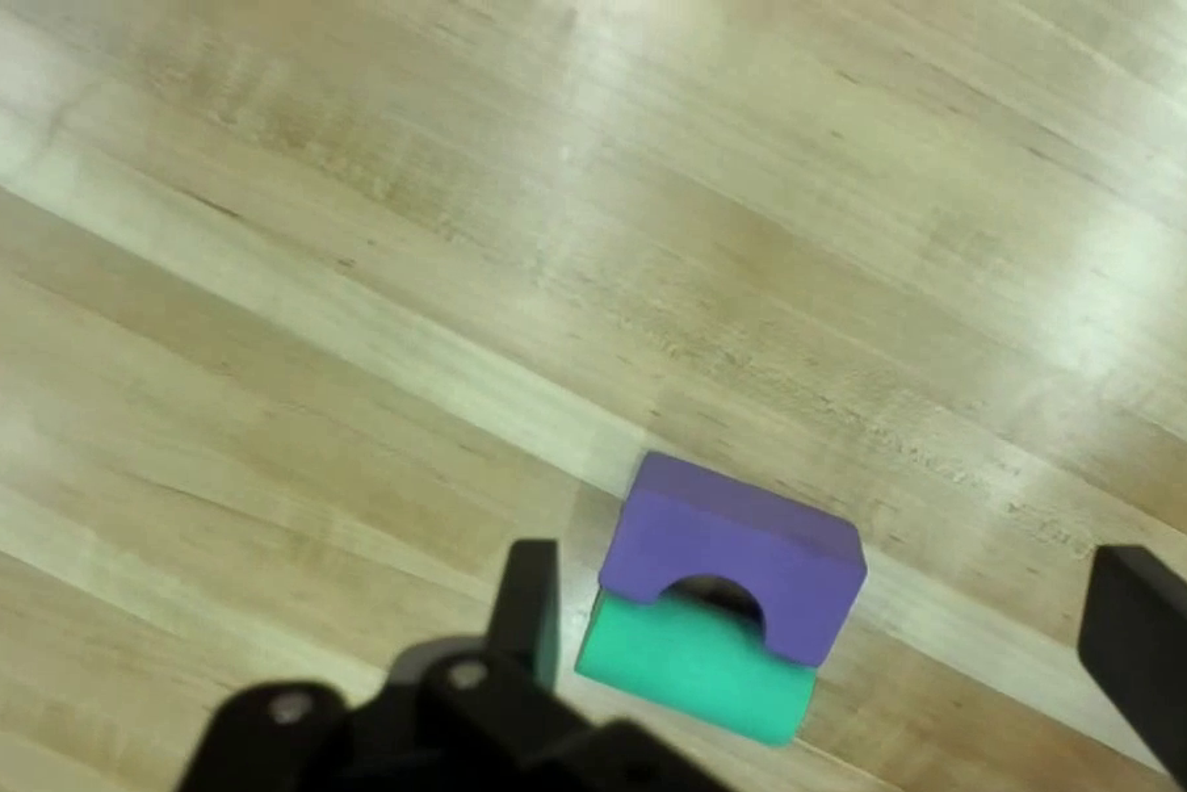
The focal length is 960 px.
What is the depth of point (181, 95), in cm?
30.1
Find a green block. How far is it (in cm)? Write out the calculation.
Location: (679, 652)
Opposite edges: (592, 619), (809, 700)
Span in the image = √((809 - 592)² + (700 - 619)²) = 232 px
Real span ≈ 7.4 cm
Depth = focal length × real span / span in the image = 960 × 7.4 / 232 = 30.6 cm
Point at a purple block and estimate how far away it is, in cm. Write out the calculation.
Location: (703, 523)
Opposite edges: (622, 516), (853, 603)
Span in the image = √((853 - 622)² + (603 - 516)²) = 247 px
Real span ≈ 7.5 cm
Depth = focal length × real span / span in the image = 960 × 7.5 / 247 = 29.1 cm
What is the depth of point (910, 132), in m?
0.285
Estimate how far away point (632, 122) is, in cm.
29.1
